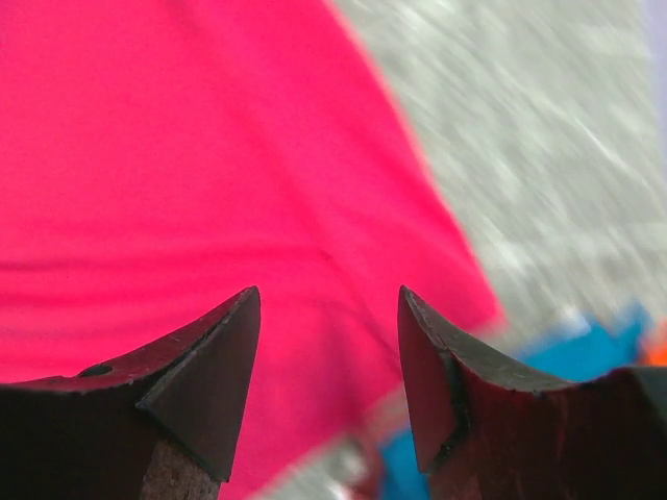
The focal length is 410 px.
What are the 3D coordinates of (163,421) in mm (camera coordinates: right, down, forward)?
(-31, 30, 70)

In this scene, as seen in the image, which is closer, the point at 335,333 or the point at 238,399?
the point at 238,399

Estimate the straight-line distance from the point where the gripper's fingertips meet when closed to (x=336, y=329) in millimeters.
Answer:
109

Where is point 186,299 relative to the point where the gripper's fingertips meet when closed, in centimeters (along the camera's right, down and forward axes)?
(-7.9, 1.0, 7.3)

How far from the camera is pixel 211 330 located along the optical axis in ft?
0.33

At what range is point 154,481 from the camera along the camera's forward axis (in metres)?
0.07

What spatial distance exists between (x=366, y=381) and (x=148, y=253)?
0.15m

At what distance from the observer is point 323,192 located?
0.783 ft

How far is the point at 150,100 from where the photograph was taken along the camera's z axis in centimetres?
20.7

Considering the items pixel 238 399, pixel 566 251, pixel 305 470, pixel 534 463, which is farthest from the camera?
pixel 566 251

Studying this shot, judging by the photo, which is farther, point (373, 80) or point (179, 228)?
point (373, 80)

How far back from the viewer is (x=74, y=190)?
0.20 meters

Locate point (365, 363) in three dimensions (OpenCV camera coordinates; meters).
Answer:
(0.015, 0.073, 0.261)

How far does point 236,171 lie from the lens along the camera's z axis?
0.22 metres

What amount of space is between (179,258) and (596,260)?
0.30m

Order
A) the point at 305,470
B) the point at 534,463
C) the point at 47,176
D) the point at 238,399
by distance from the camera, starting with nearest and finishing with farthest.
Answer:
1. the point at 534,463
2. the point at 238,399
3. the point at 47,176
4. the point at 305,470

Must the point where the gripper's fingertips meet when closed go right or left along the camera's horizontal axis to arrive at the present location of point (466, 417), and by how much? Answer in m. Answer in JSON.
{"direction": "right", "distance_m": 0.025}

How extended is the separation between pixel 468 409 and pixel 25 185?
22.2cm

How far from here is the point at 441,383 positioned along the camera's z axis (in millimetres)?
82

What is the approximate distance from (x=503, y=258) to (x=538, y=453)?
0.25 metres

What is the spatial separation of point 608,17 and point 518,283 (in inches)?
7.89

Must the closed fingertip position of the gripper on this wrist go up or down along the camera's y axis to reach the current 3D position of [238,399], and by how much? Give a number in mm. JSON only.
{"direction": "down", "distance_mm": 26}

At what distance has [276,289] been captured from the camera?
23.8 centimetres

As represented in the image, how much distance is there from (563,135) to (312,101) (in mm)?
184

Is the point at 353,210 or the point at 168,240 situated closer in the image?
the point at 168,240

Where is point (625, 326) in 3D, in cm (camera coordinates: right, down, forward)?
(18.0, 5.0, 25.8)

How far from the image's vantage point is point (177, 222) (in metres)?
0.22
